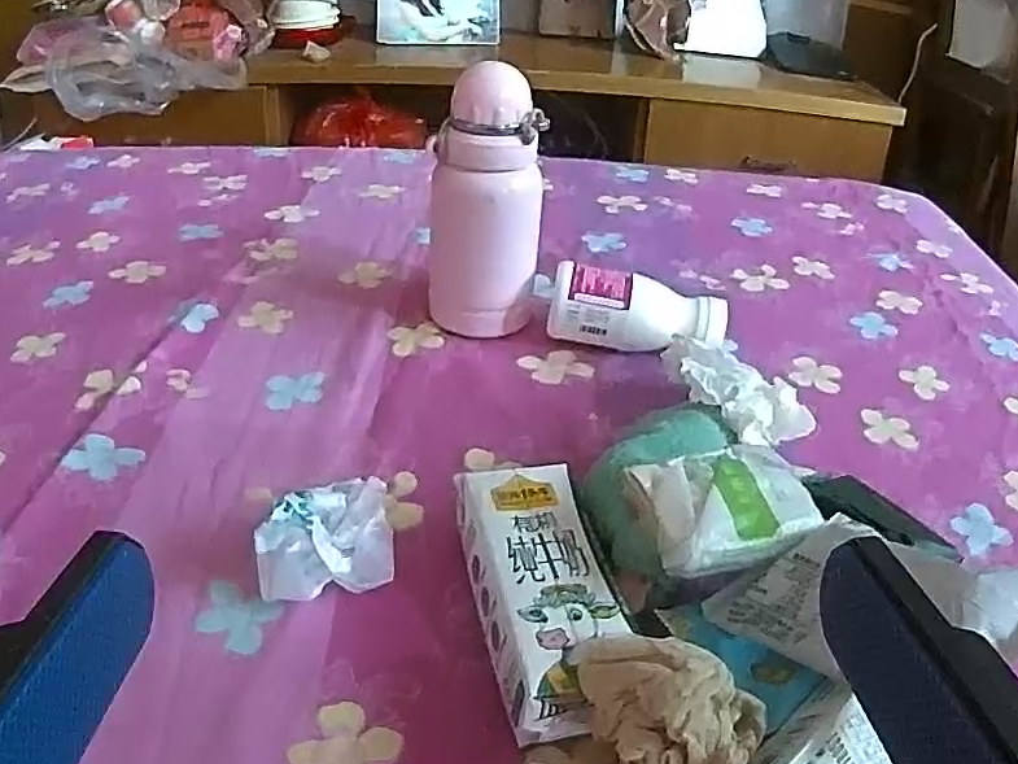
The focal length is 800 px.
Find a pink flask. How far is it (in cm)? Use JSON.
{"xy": [484, 219], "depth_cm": 46.7}
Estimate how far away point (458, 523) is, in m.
0.338
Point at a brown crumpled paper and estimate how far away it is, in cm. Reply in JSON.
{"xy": [673, 725], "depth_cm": 20.9}
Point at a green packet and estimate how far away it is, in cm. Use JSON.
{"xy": [704, 503], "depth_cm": 28.5}
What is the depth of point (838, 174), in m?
1.488
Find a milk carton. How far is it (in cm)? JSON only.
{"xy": [529, 608], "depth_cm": 27.2}
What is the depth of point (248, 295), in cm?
54.6
